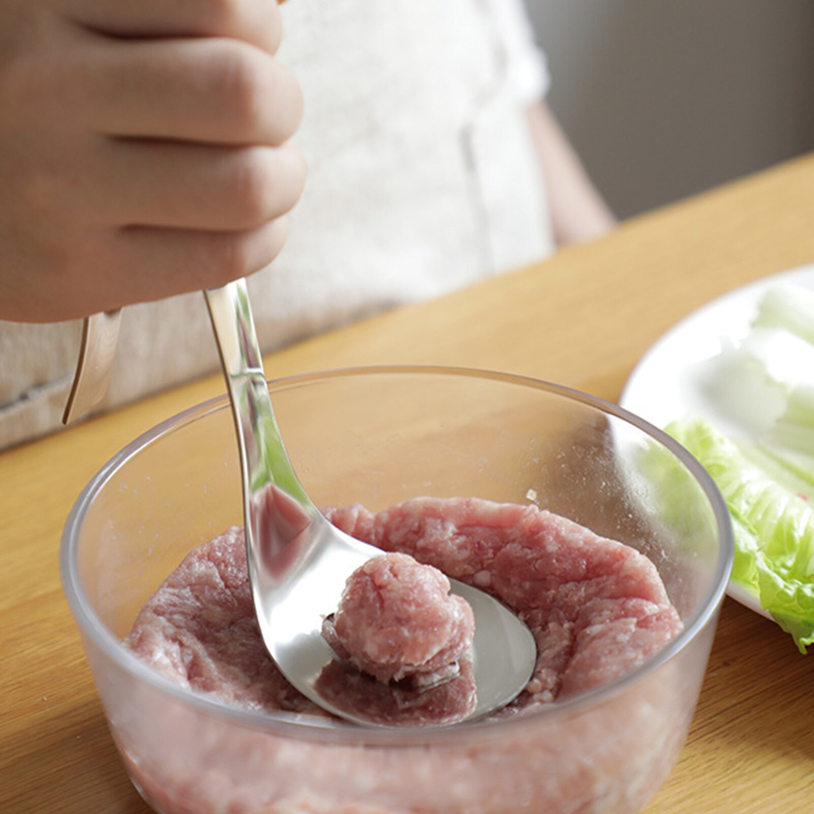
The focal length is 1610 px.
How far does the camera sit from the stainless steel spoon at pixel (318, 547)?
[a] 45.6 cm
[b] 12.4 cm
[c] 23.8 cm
[a]
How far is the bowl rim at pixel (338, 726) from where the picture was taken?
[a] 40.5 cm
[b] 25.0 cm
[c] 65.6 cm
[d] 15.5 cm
[a]
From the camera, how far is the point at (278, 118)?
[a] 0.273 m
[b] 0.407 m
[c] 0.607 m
[b]
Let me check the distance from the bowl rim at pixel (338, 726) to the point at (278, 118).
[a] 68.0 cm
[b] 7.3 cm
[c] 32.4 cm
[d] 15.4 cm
[d]
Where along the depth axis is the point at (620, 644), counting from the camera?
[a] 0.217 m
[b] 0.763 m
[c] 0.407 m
[c]
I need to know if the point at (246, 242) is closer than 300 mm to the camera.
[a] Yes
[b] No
[b]
